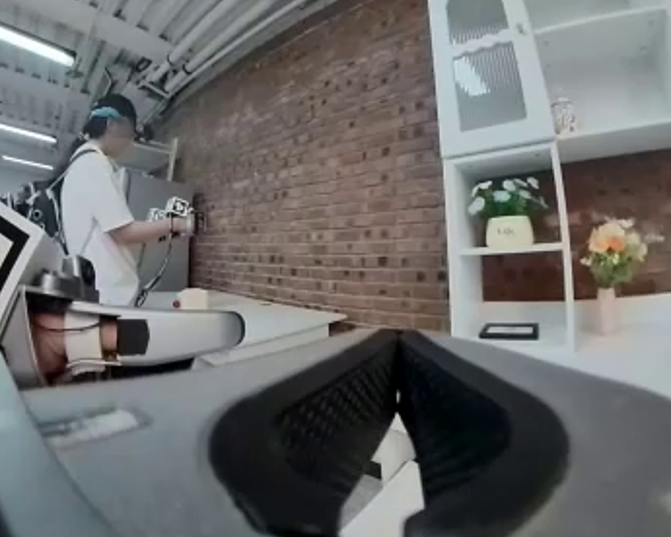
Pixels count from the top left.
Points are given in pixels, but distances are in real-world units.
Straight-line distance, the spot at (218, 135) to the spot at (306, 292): 1.5m.
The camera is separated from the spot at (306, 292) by 1.5m.
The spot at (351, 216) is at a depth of 1.3m.
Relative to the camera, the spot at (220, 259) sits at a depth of 2.0m.
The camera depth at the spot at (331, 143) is 1.4m.
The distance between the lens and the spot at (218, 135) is 2.1m.
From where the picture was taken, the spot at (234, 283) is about 1.9m away.
